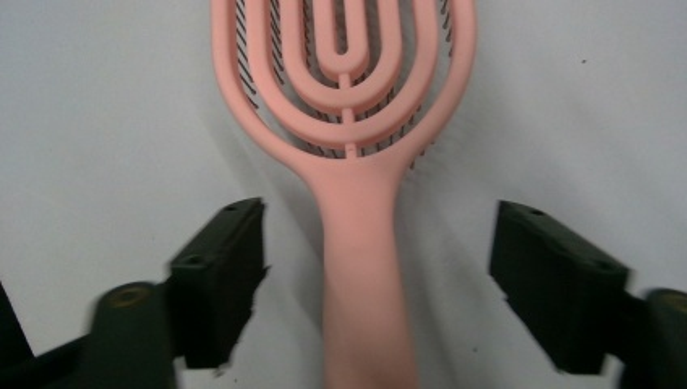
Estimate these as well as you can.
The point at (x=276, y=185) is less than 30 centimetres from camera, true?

yes

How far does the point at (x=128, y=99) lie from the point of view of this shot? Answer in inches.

5.3 inches

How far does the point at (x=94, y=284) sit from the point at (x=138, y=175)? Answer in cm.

4.1 centimetres

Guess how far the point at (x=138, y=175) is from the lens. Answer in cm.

13.0 centimetres

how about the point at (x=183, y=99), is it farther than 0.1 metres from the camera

yes

